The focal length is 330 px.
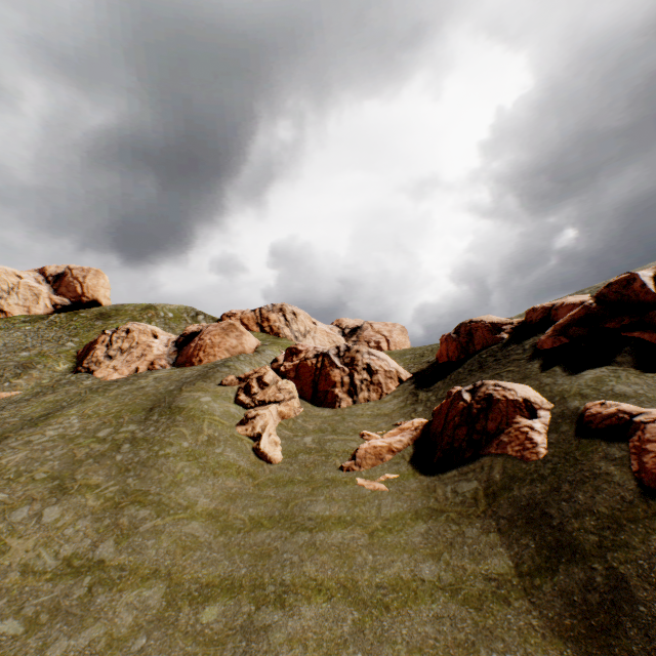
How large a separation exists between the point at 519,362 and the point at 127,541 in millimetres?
21673

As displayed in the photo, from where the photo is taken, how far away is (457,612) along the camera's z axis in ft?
27.3

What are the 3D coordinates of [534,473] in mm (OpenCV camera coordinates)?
(7300, 5127, 11594)

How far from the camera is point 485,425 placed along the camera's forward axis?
14.9m

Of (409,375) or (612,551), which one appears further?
(409,375)

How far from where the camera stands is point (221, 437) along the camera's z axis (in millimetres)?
20062

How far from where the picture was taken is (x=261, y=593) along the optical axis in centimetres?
996

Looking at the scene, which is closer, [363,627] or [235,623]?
[363,627]

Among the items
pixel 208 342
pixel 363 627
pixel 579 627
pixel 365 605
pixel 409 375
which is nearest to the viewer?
pixel 579 627

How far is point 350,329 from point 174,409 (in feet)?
156

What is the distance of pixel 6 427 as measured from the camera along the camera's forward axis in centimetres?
2348

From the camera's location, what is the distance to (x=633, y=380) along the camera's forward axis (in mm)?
13625

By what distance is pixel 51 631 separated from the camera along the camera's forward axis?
9.55 meters

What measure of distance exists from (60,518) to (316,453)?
12010mm

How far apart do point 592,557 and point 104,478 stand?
19.7 m

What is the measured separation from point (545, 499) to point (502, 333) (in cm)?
1787

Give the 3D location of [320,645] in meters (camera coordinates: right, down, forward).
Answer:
(-0.19, 7.85, 8.12)

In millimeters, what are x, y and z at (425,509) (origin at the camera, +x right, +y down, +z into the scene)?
(3723, 6921, 12477)

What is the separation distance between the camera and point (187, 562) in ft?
38.5

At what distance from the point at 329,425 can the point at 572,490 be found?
50.9ft

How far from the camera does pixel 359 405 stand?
27.8m

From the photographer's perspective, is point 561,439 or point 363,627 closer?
point 363,627

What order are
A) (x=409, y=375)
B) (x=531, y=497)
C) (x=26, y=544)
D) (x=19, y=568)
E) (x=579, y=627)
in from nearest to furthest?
1. (x=579, y=627)
2. (x=531, y=497)
3. (x=19, y=568)
4. (x=26, y=544)
5. (x=409, y=375)
